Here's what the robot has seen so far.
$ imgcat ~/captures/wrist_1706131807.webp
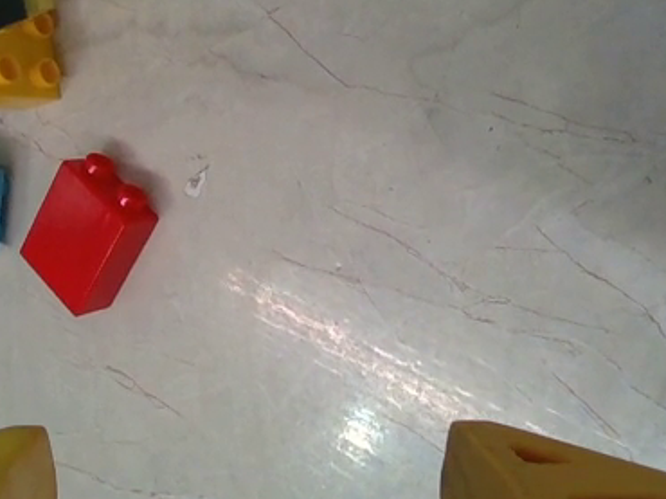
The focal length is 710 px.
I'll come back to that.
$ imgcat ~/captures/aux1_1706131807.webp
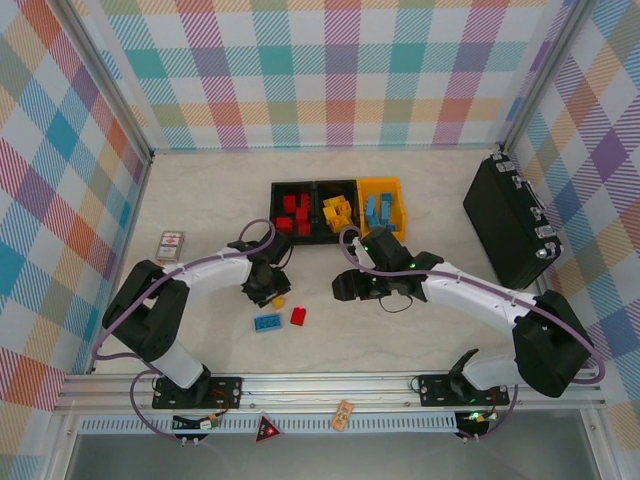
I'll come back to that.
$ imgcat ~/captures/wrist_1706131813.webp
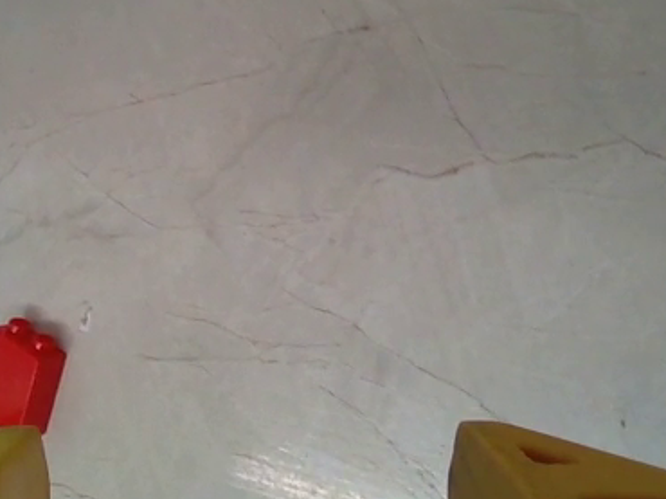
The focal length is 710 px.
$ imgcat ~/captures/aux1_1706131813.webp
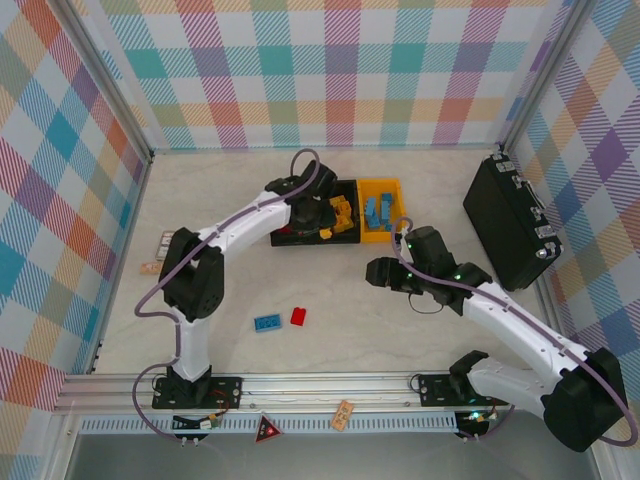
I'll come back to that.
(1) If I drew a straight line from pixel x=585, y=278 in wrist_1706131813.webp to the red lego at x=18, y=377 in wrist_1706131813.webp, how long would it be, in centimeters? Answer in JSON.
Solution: {"answer_cm": 21.4}
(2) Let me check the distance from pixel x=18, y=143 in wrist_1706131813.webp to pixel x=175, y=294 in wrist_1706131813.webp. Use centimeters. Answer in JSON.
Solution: {"answer_cm": 10.9}
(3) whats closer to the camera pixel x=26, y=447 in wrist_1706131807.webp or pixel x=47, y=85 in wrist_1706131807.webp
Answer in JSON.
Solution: {"answer": "pixel x=26, y=447 in wrist_1706131807.webp"}
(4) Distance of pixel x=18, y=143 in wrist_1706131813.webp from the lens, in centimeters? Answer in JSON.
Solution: {"answer_cm": 29.7}
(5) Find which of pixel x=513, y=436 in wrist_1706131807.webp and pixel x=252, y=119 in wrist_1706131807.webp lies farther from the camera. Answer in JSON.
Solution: {"answer": "pixel x=252, y=119 in wrist_1706131807.webp"}
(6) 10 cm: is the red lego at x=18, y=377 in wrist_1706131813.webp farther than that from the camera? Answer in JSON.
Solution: {"answer": true}
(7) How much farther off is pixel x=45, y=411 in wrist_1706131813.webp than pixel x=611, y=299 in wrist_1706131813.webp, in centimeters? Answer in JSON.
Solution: {"answer_cm": 9.0}
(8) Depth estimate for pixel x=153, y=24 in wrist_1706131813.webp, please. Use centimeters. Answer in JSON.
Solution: {"answer_cm": 26.2}
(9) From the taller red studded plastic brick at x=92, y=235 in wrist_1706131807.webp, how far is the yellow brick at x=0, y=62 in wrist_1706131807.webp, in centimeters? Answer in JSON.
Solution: {"answer_cm": 6.2}
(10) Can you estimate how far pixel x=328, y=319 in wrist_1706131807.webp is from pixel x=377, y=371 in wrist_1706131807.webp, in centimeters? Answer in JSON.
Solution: {"answer_cm": 1.8}
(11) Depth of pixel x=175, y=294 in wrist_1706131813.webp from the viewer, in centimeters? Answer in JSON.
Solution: {"answer_cm": 26.1}
